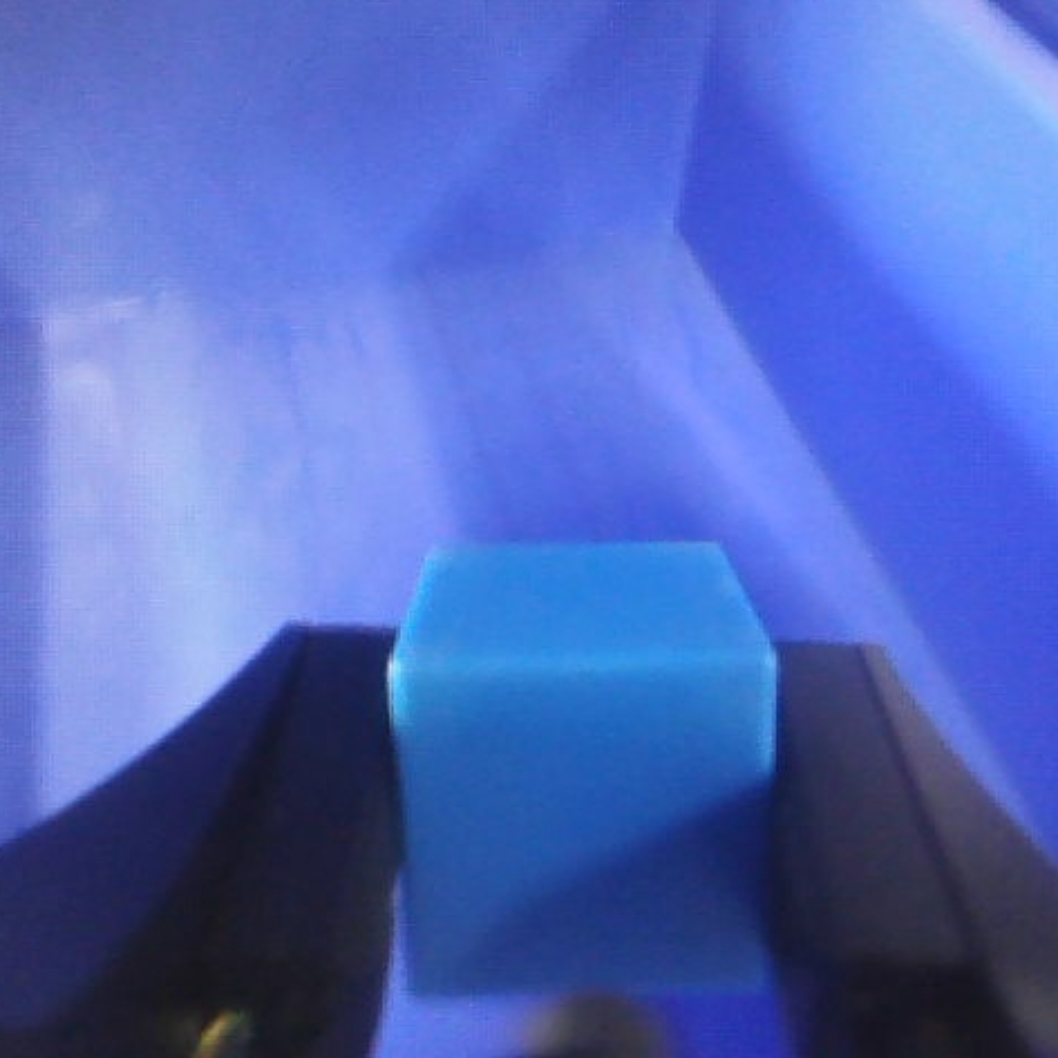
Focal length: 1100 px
[request] Determine the physical width of the blue block. Use mm. Digits only.
[reply] 31
[request] Compute the depth of the blue block in camera coordinates. Use mm. Digits only.
[reply] 91
